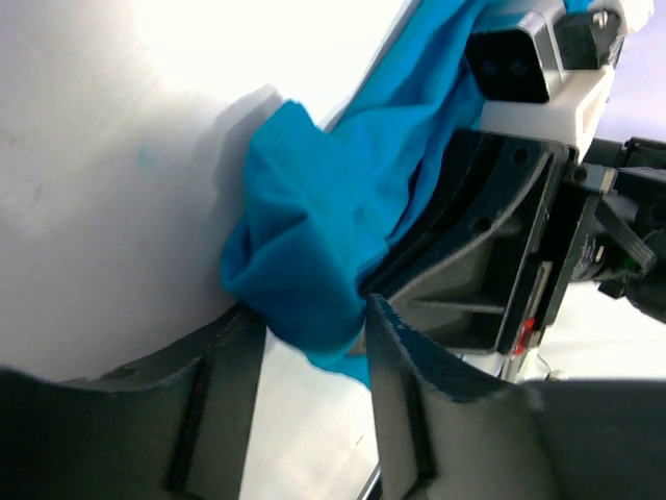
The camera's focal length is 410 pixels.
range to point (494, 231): 7.1 in
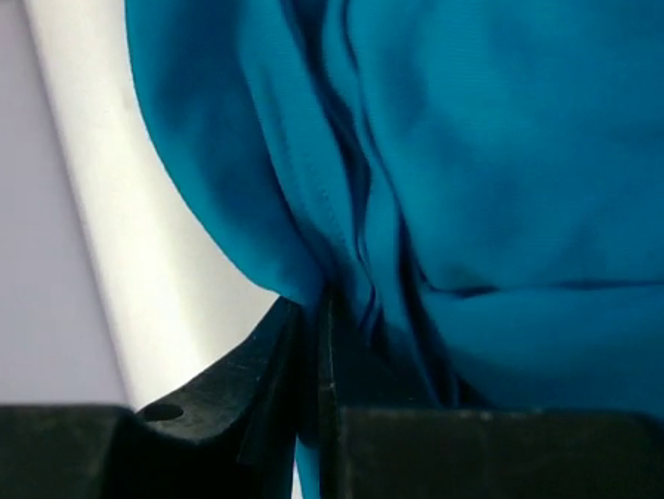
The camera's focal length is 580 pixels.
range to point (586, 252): 3.0 in
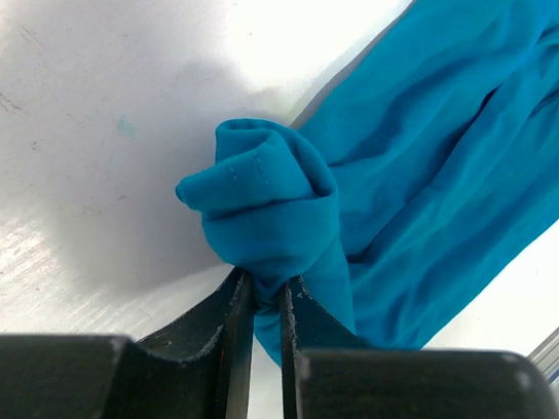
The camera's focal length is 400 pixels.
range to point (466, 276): 8.9 in
